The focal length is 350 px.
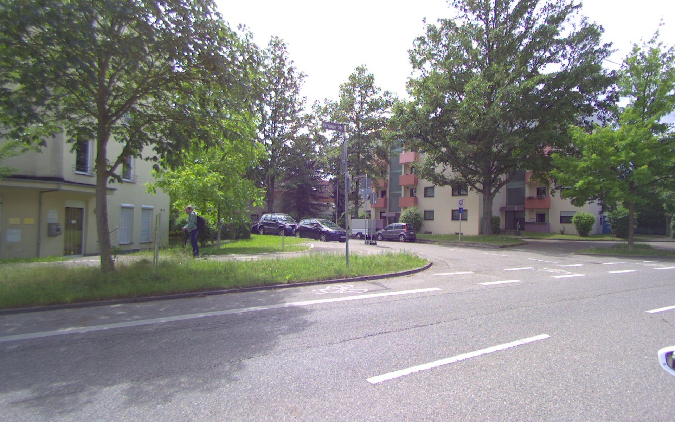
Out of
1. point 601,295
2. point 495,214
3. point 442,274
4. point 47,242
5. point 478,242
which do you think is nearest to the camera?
point 601,295

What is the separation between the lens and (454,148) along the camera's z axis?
90.8 ft

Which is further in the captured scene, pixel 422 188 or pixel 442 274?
pixel 422 188

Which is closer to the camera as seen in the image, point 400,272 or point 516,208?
point 400,272

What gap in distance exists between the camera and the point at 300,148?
43360mm

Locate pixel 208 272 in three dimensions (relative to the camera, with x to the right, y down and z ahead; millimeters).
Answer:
(-3081, 1324, 8096)

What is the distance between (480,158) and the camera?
26.8 meters

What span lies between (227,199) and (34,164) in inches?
307

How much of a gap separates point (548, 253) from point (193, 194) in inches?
664

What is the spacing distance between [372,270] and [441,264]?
11.6 feet

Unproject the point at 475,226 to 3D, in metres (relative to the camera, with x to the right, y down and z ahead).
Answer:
(14.62, 1.36, 37.47)

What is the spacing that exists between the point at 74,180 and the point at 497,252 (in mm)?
19900

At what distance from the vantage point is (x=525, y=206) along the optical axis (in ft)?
129

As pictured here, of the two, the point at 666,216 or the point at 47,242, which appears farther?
the point at 666,216

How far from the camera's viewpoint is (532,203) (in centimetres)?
3830

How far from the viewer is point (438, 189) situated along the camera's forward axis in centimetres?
4088

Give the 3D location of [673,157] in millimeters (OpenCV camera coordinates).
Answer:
(16109, -2620, 16745)

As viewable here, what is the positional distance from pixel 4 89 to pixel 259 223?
21609 millimetres

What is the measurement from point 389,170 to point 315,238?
28.2 meters

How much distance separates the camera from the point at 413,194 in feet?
141

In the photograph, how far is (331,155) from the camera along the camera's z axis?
3260 centimetres

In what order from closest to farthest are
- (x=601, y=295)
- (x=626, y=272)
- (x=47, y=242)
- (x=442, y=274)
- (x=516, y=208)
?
(x=601, y=295)
(x=442, y=274)
(x=626, y=272)
(x=47, y=242)
(x=516, y=208)

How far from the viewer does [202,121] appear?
8188 millimetres
